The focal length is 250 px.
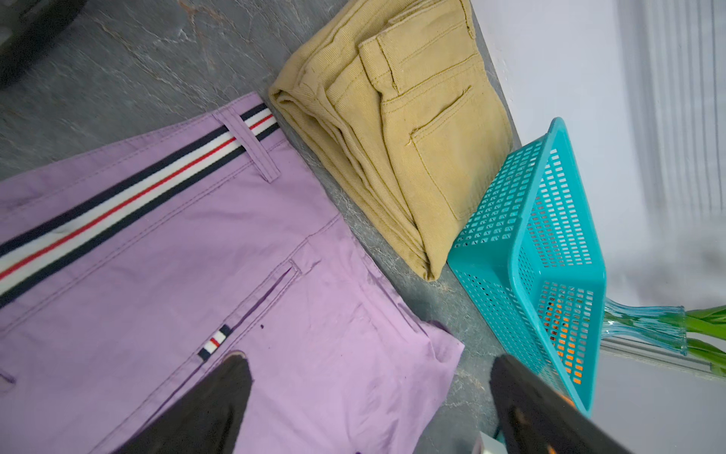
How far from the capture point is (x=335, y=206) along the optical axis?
24.4 cm

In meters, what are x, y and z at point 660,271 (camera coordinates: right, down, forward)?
(0.671, 0.101, 0.572)

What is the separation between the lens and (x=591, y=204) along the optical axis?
56.4cm

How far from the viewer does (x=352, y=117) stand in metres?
0.231

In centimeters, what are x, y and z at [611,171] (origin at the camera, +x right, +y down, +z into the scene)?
(49.0, -9.6, 50.0)

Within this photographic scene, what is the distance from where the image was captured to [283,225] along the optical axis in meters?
0.212

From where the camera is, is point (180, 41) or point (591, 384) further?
point (591, 384)

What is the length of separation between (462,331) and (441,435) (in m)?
0.127

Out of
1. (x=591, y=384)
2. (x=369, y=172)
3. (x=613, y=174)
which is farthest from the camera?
(x=613, y=174)

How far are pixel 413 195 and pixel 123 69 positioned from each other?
24.2 centimetres

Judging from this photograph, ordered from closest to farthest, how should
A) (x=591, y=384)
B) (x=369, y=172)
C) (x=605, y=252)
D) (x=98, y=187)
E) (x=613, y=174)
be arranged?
(x=98, y=187), (x=369, y=172), (x=591, y=384), (x=613, y=174), (x=605, y=252)

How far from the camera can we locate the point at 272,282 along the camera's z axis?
0.204 meters

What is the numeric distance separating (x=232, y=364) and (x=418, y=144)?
0.248 metres

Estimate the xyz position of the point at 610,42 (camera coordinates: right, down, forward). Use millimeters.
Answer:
(374, -257, 384)

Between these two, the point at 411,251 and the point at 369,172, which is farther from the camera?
the point at 411,251

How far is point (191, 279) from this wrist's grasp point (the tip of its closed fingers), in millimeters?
140

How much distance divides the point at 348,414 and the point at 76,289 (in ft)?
0.699

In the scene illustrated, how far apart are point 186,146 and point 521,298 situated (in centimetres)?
31.3

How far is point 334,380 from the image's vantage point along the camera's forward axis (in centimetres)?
22.7

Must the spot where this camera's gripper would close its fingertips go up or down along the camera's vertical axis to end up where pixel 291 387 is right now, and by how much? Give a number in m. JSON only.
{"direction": "down", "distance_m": 0.074}

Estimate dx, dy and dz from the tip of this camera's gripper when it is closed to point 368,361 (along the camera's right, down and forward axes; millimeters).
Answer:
(5, 75, 153)

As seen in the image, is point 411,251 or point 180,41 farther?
point 411,251

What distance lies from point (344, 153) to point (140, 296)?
0.574 feet

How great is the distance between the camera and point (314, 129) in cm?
21.9

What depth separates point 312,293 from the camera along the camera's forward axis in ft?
0.735

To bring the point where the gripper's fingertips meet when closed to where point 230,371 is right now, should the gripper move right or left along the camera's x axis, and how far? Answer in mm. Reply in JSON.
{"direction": "left", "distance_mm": 44}

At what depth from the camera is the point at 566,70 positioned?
0.432 metres
